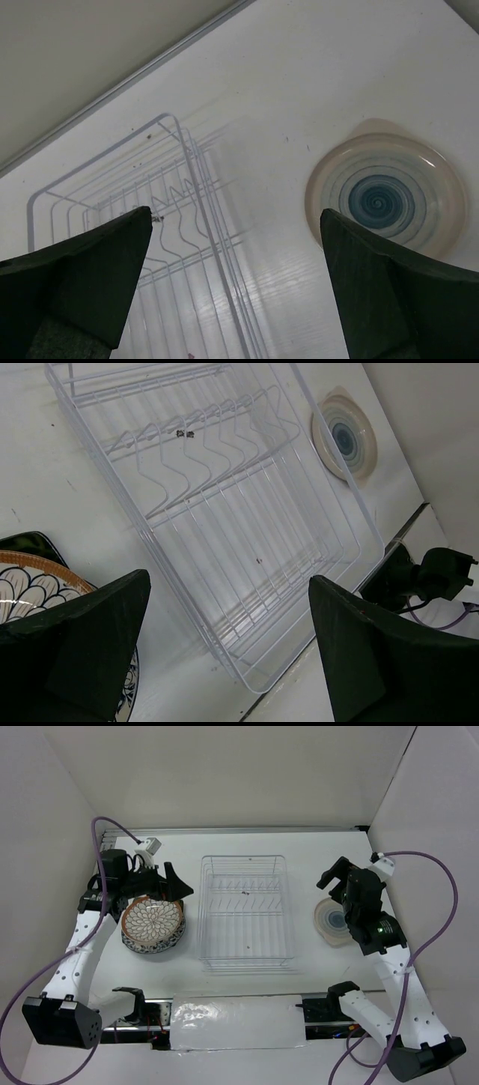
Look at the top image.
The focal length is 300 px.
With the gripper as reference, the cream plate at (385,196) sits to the right.
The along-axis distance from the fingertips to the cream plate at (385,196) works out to 5.8 inches.
